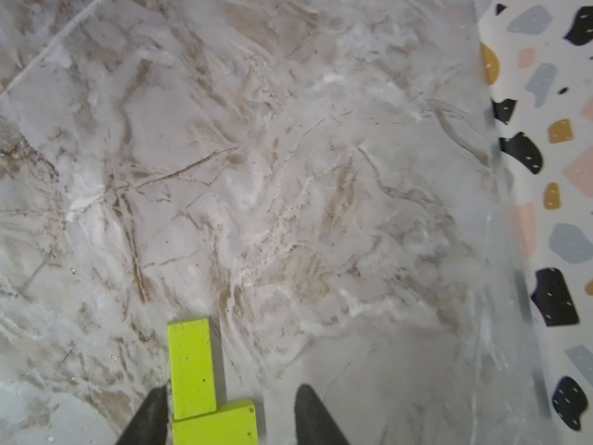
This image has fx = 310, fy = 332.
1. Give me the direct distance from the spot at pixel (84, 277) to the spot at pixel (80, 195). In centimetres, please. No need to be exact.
6
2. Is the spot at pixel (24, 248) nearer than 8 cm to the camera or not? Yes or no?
no
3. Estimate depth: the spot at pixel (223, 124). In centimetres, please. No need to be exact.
26
